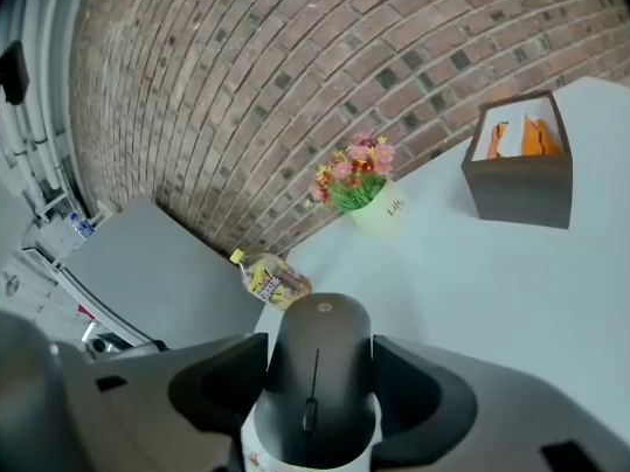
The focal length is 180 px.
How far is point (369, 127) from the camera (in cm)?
39.7
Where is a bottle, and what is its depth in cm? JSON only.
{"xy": [265, 280], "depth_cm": 37.6}
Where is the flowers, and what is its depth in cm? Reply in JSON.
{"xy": [360, 178], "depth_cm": 31.2}
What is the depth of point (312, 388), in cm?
6.4
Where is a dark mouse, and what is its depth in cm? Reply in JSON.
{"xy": [316, 395], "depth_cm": 6.2}
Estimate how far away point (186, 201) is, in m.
0.711
